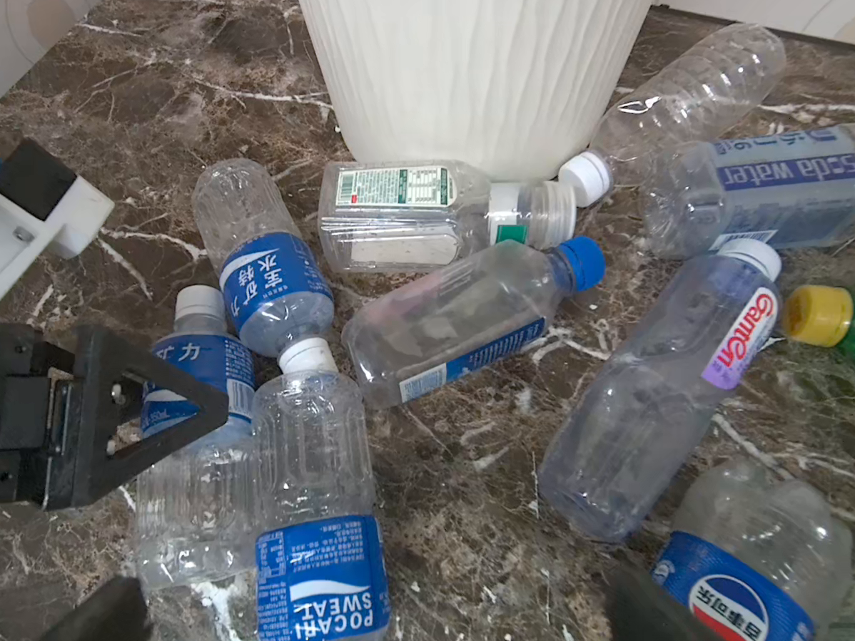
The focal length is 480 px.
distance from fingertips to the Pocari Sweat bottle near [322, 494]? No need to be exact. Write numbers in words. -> One hundred forty millimetres
